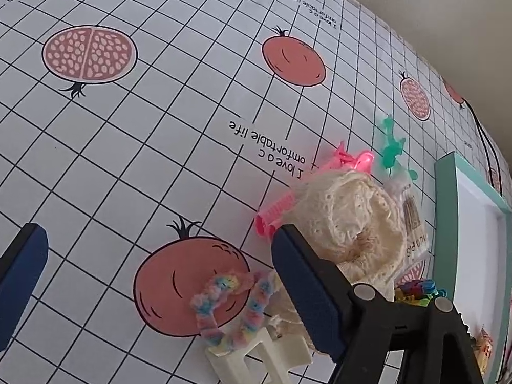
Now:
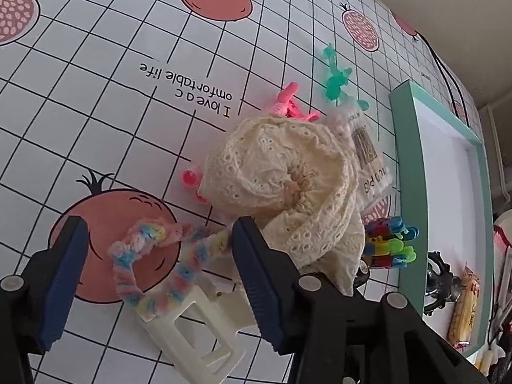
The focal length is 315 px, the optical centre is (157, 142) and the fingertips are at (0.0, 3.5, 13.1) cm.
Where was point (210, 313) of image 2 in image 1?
[271, 351]
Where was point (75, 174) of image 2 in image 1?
[166, 218]
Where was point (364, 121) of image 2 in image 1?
[413, 191]
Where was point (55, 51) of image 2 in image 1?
[152, 98]
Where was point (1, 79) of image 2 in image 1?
[99, 117]
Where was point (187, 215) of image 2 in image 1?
[258, 264]
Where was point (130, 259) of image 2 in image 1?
[210, 306]
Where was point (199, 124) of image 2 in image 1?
[276, 184]
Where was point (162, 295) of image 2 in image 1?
[237, 332]
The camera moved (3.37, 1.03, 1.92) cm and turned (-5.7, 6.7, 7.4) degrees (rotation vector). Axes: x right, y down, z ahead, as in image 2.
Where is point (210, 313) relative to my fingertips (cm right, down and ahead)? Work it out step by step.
Same point in image 1: (271, 351)
Lens distortion: too large to triangulate
Depth by eye ≈ 13.5 cm
Right of the camera ≈ 2.6 cm
Down from the camera ≈ 8.3 cm
From the fingertips = (right, down, depth) − fingertips = (2.6, 8.3, 13.5) − (0.0, 3.5, 13.1) = (2.6, 4.8, 0.4) cm
Between the fingers? no
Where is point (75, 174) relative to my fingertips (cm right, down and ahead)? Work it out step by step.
Same point in image 1: (166, 218)
Lens distortion: small
Corrected for the turn = (166, 218) rotated by (5.7, -6.7, -7.4) degrees = (137, 186)
Disparity in x = 137 − 75 = 62 px
Pixels from centre = 137 − 157 = -20 px
Depth = (focal length × move right − pixels from centre × move ahead) / disparity = (315 × 3.37 − (-20) × 1.92) / 62 = (1061.55 − (-38.4)) / 62 = 1099.95 / 62 = 17.7 cm
Right of the camera ≈ -4.8 cm
Down from the camera ≈ 1.8 cm
From the fingertips = (right, down, depth) − fingertips = (-4.8, 1.8, 17.7) − (0.0, 3.5, 13.1) = (-4.8, -1.7, 4.6) cm
Between the fingers? no
